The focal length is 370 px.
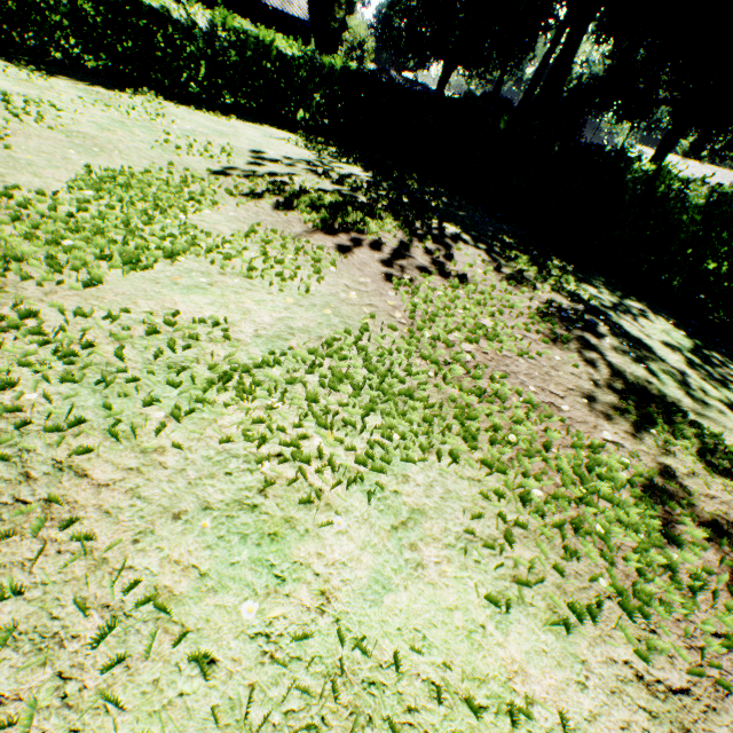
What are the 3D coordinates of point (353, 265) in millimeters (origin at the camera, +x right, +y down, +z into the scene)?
(-184, -1415, 5117)

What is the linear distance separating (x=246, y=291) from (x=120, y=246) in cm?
130

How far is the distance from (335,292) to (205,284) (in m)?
1.38

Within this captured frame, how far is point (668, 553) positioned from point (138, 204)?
6.57 metres

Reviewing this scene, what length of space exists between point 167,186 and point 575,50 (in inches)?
1775

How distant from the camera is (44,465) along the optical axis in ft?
6.33

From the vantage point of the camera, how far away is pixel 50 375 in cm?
232

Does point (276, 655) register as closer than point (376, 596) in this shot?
Yes

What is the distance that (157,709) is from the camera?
134 centimetres

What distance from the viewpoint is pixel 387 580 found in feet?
6.56

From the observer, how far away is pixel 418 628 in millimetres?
1855

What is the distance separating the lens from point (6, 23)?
9266mm

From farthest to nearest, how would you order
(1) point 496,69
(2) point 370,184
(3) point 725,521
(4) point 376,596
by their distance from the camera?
(1) point 496,69, (2) point 370,184, (3) point 725,521, (4) point 376,596

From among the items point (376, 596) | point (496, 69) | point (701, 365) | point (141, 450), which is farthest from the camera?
point (496, 69)

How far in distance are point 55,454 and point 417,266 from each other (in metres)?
5.01

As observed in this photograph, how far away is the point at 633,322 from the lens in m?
6.31

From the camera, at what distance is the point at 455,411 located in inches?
124

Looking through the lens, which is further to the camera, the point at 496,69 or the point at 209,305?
the point at 496,69

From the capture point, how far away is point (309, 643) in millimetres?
1691

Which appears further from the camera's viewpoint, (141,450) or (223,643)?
(141,450)

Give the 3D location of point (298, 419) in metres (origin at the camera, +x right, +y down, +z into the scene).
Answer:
(-0.50, 0.39, 2.68)

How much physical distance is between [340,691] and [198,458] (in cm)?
140

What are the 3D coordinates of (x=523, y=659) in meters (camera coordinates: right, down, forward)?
(0.80, 1.48, 1.86)
